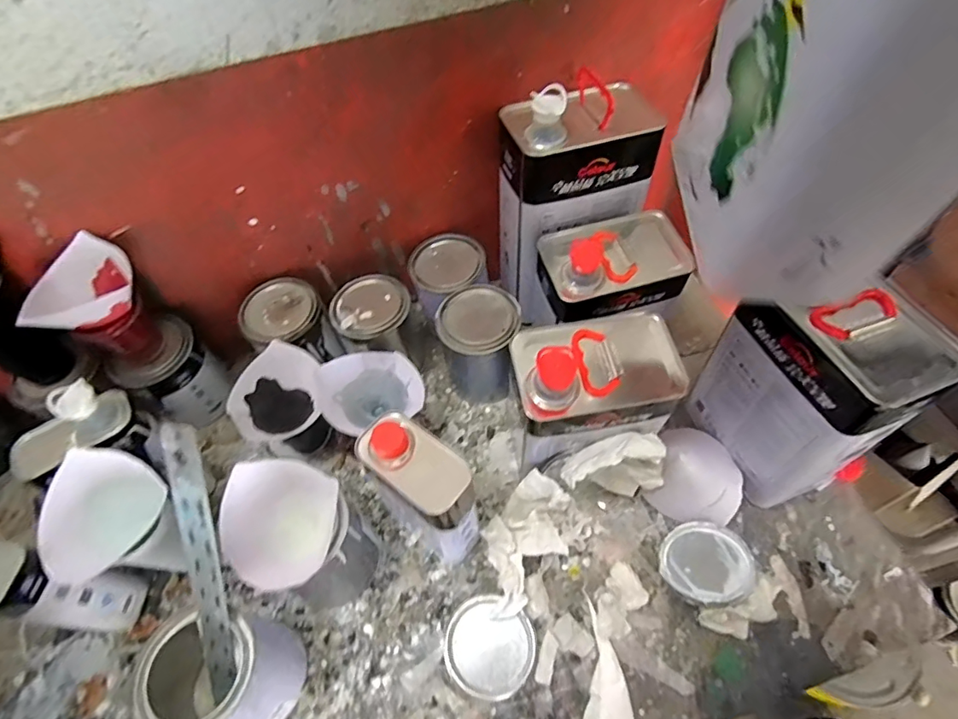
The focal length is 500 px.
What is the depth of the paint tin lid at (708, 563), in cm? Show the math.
Edge pixels: (658, 564), (756, 564)
Actual size: about 10.9 cm
Size in pixels = 756 - 658 = 98 px
Distance from the camera = focal length * actual size / size in pixels = 500 * 10.9 / 98 = 55.6 cm
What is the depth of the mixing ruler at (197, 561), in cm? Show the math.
Edge pixels: (175, 422), (230, 692)
Actual size: about 24.1 cm
Size in pixels = sqrt((230 - 175)^2 + (692 - 422)^2) = 276 px
Distance from the camera = focal length * actual size / size in pixels = 500 * 24.1 / 276 = 43.7 cm
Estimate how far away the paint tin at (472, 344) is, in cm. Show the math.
Edge pixels: (478, 284), (478, 404)
Actual size: about 16.4 cm
Size in pixels = 404 - 284 = 120 px
Distance from the camera = focal length * actual size / size in pixels = 500 * 16.4 / 120 = 68.3 cm
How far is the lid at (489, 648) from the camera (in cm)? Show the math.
Edge pixels: (489, 594), (489, 702)
Actual size: about 11.6 cm
Size in pixels = 702 - 594 = 108 px
Distance from the camera = focal length * actual size / size in pixels = 500 * 11.6 / 108 = 53.7 cm
